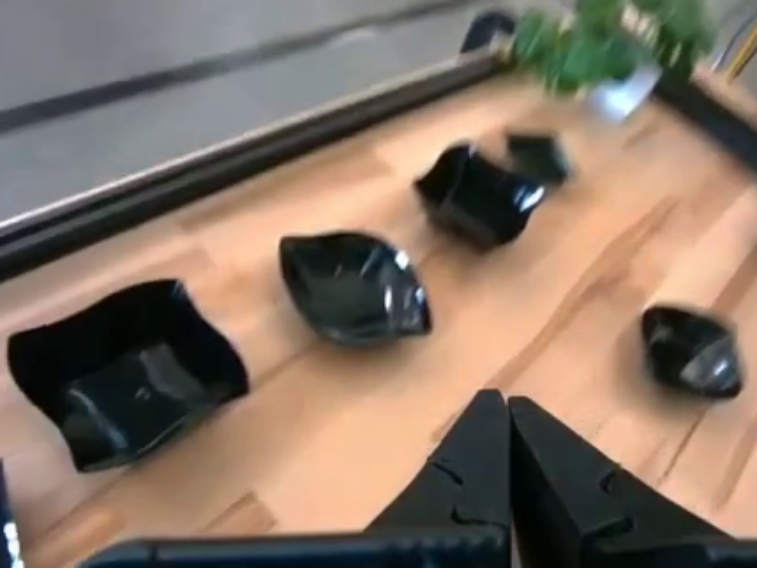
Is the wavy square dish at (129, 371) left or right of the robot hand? Left.
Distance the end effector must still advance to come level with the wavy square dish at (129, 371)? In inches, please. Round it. ~6 inches.
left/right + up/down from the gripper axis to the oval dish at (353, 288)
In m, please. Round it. Left 0.07 metres / down 0.04 metres.
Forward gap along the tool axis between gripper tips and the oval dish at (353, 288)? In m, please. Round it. ~0.21 metres.
